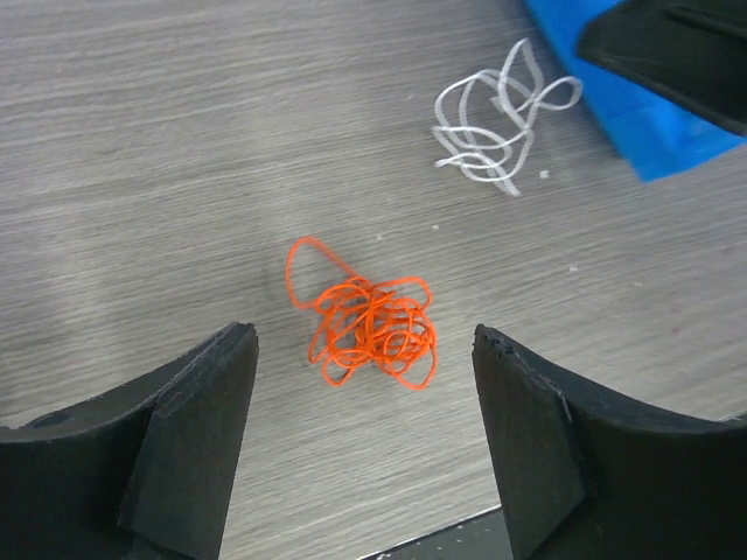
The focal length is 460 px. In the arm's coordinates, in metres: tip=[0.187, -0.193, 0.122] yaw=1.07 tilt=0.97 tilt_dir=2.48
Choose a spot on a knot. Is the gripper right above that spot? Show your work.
Knot: at (369, 323)
Spot straight below the gripper: (322, 329)
Offset right in the picture ~ 0.025 m
Offset up in the picture ~ 0.004 m
Picture right, in the arm's axes = (cos(yaw), sin(yaw)) = (cos(1.07), sin(1.07)) = (0.480, 0.877)
Picture up, in the arm's axes = (-sin(yaw), cos(yaw)) = (-0.877, 0.480)
Move = offset right * picture right + offset up * picture up = 0.025 * (0.480, 0.877) + 0.004 * (-0.877, 0.480) = (0.008, 0.024) m
Target = tip + move = (0.187, -0.193) + (0.008, 0.024) = (0.195, -0.169) m
Length of the move = sqrt(0.008**2 + 0.024**2) = 0.025 m
Lined up (within 0.02 m)? 0.025 >= 0.02, so no
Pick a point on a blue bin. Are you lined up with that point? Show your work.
Blue bin: at (662, 139)
Spot straight below the gripper: (322, 329)
Offset right in the picture ~ 0.174 m
Offset up in the picture ~ 0.101 m
Picture right, in the arm's axes = (cos(yaw), sin(yaw)) = (cos(1.07), sin(1.07)) = (0.480, 0.877)
Picture up, in the arm's axes = (-sin(yaw), cos(yaw)) = (-0.877, 0.480)
Move = offset right * picture right + offset up * picture up = 0.174 * (0.480, 0.877) + 0.101 * (-0.877, 0.480) = (-0.005, 0.201) m
Target = tip + move = (0.187, -0.193) + (-0.005, 0.201) = (0.182, 0.008) m
Length of the move = sqrt((-0.005)**2 + 0.201**2) = 0.201 m
Lined up (within 0.02 m)? 0.201 >= 0.02, so no
